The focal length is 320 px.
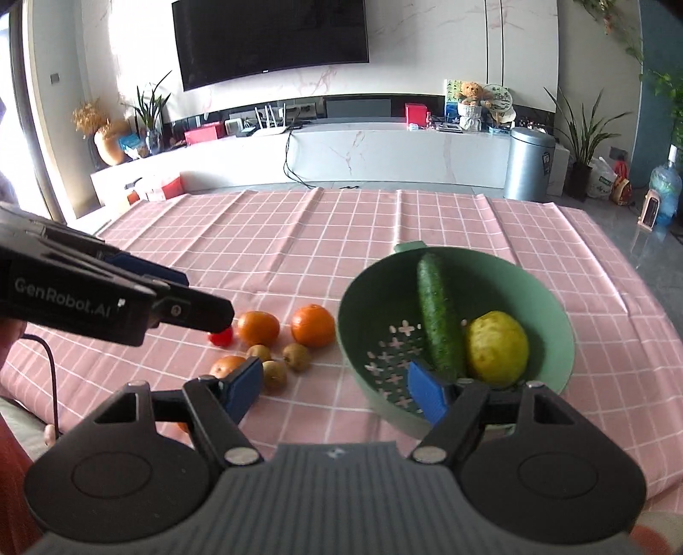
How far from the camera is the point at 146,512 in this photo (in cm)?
3.6

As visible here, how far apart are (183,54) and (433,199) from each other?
78.01 inches

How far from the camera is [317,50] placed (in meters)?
1.429

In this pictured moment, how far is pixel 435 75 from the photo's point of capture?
4.908 ft

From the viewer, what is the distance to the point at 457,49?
1.357m

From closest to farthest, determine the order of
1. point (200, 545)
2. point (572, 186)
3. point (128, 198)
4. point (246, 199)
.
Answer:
point (200, 545)
point (246, 199)
point (572, 186)
point (128, 198)

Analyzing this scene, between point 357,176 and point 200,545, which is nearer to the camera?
point 200,545

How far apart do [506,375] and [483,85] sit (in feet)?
6.266

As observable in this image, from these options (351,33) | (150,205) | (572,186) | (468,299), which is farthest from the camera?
(572,186)

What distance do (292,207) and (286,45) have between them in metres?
1.494

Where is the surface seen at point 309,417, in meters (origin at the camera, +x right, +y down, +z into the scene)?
(-0.024, 0.113, 0.263)

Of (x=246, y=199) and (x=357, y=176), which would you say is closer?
(x=246, y=199)

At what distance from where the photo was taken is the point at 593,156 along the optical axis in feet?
4.751

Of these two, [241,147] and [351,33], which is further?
[241,147]

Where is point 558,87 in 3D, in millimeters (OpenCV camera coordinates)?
(1374, -1239, 1327)

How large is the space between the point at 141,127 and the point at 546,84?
9.294 ft

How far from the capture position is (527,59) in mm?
1275

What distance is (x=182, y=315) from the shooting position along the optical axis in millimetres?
131

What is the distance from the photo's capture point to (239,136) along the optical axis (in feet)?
5.747

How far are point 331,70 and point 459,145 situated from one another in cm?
86.9

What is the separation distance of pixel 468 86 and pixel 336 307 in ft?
5.758

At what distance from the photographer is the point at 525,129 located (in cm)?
129.8

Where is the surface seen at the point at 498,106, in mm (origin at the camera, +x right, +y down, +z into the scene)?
(940, -1052, 1467)
